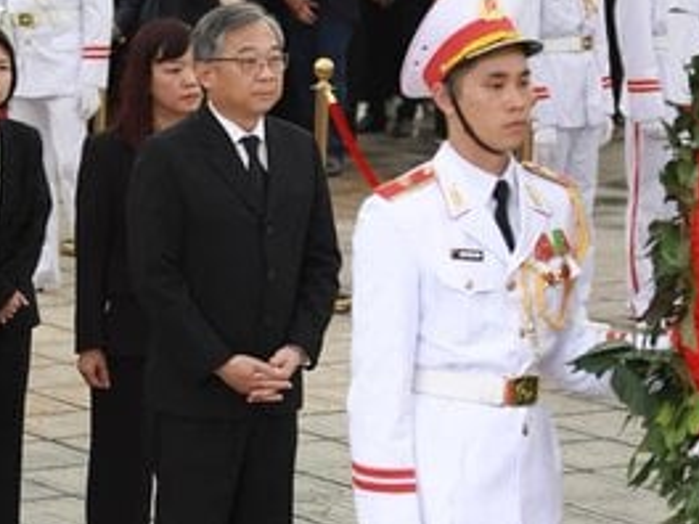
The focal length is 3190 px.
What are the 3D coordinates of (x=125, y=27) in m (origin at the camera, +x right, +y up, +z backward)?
(-1.31, 1.38, -18.70)

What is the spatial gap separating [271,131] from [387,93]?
14.3 m

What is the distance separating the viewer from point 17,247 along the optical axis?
993 cm

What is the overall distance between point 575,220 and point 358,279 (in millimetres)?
531

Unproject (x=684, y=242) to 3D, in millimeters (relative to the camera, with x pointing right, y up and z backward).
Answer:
(685, 41, -6550)

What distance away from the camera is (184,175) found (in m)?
8.45

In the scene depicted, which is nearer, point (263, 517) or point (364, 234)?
point (364, 234)

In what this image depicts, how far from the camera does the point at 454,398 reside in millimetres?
6727

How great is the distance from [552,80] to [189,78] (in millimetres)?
6484

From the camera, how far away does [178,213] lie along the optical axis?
8.45m

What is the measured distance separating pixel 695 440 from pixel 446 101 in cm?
91

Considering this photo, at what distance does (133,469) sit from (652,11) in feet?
19.7

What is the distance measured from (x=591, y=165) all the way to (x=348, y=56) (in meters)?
5.84

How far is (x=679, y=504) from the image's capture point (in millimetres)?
6615

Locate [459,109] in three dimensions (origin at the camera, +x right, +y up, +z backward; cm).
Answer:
(23, 32, -678)

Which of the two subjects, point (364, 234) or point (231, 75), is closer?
point (364, 234)

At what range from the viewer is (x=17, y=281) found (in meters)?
9.82

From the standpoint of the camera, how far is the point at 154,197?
8.47m

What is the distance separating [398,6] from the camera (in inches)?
876

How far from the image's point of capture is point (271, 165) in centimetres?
856
